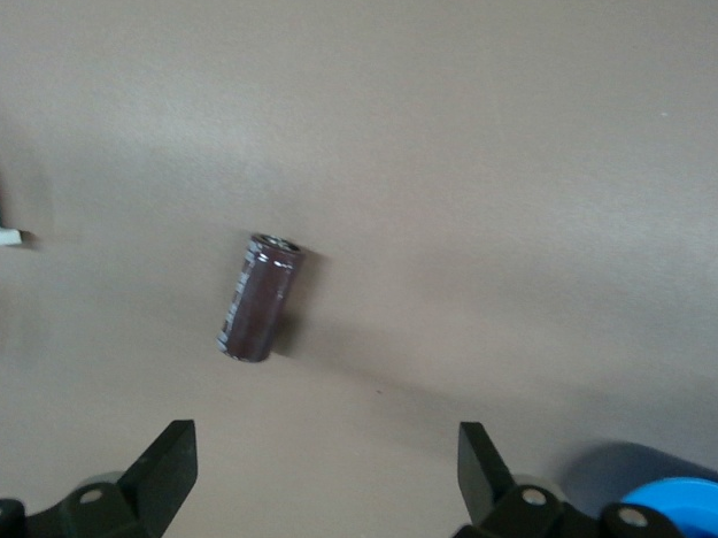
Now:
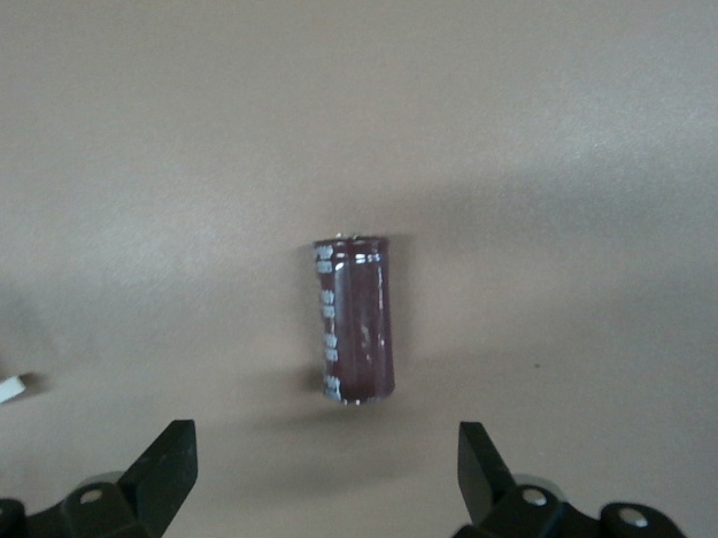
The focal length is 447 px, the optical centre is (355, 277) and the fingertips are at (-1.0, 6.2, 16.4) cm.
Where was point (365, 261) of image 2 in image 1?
[280, 265]
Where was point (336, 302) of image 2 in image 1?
[246, 284]
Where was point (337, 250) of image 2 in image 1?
[262, 250]
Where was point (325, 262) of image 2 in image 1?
[251, 254]
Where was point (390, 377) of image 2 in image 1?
[266, 351]
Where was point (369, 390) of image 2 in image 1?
[244, 352]
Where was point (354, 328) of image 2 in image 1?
[251, 306]
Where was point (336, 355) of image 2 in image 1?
[231, 319]
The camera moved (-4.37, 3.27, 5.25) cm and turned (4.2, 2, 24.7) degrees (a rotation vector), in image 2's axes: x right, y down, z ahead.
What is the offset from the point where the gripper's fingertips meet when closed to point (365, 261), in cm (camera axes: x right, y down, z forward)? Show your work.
Match in image 1: (280, 265)
Lens distortion: small
Without the rotation = (280, 265) rotated by (-4.2, -2, -24.7) degrees = (273, 333)
Parallax in x = 273 − 365 = -92 px
Pixels from centre = 273 − 355 = -82 px
Depth = (focal length × move right − pixels from centre × move ahead) ÷ parallax = (447 × (-4.37) − (-82) × 5.25) ÷ (-92) = (-1953.39 − (-430.5)) ÷ (-92) = -1522.89 ÷ (-92) = 16.6 cm
Right of the camera = (x − centre x) × depth ÷ focal length = (365 − 355) × 16.6 ÷ 447 = 0.4 cm
Down from the camera = (y − centre y) × depth ÷ focal length = (261 − 277) × 16.6 ÷ 447 = -0.6 cm
Offset = (right, down, depth) − fingertips = (0.4, -0.6, 16.6) − (-1.0, 6.2, 16.4) = (1.4, -6.8, 0.2) cm
Between the fingers? no
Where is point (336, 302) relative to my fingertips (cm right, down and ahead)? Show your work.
Match in image 1: (246, 284)
Lens distortion: small
Without the rotation = (246, 284) rotated by (-4.2, -2, -24.7) degrees = (249, 365)
Parallax in x = 249 − 336 = -87 px
Pixels from centre = 249 − 355 = -106 px
Depth = (focal length × move right − pixels from centre × move ahead) ÷ parallax = (447 × (-4.37) − (-106) × 5.25) ÷ (-87) = (-1953.39 − (-556.5)) ÷ (-87) = -1396.89 ÷ (-87) = 16.1 cm
Right of the camera = (x − centre x) × depth ÷ focal length = (336 − 355) × 16.1 ÷ 447 = -0.7 cm
Down from the camera = (y − centre y) × depth ÷ focal length = (302 − 277) × 16.1 ÷ 447 = 0.9 cm
Offset = (right, down, depth) − fingertips = (-0.7, 0.9, 16.1) − (-1.0, 6.2, 16.4) = (0.3, -5.3, -0.3) cm
Between the fingers? no
